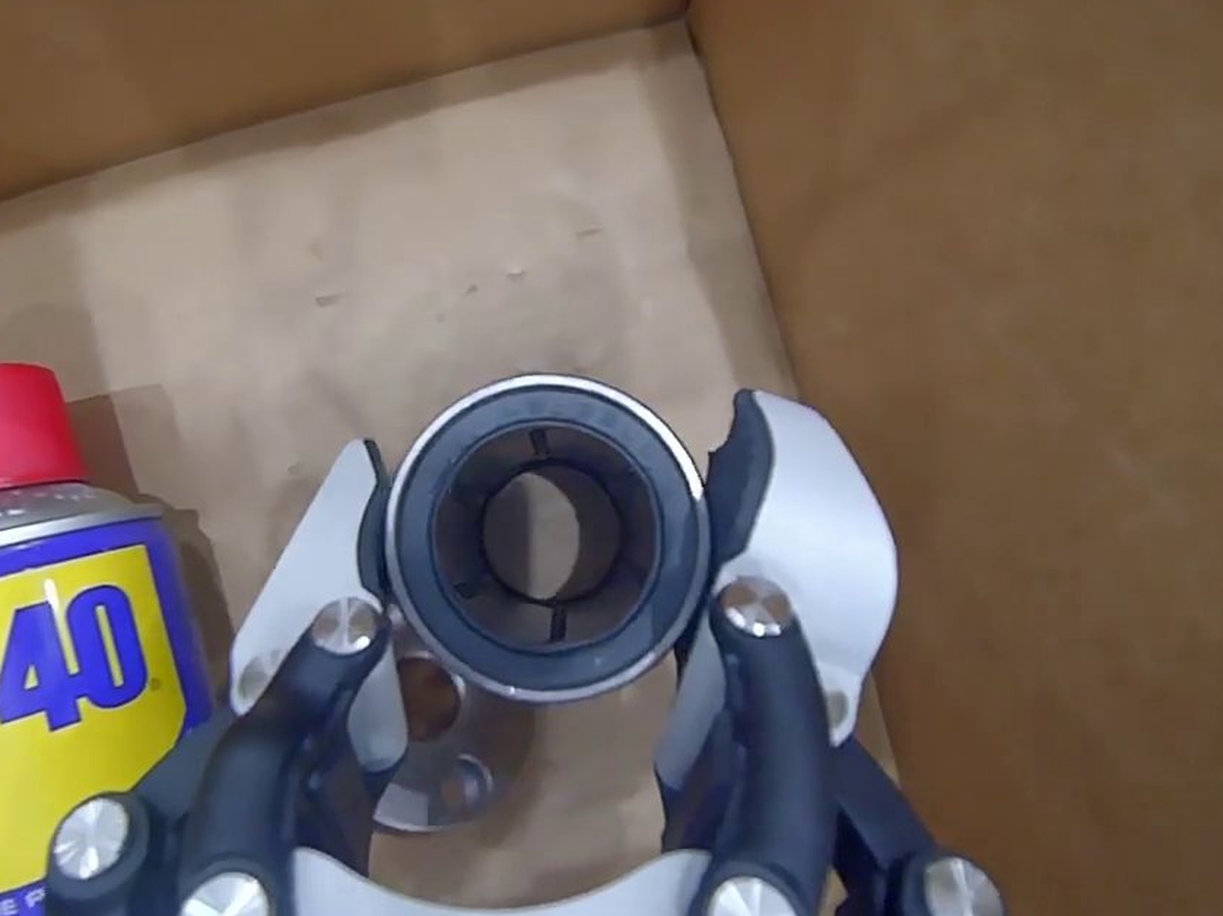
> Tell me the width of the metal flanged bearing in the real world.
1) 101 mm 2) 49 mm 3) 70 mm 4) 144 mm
2)
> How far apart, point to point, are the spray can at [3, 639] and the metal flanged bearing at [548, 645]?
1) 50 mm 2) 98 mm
2)
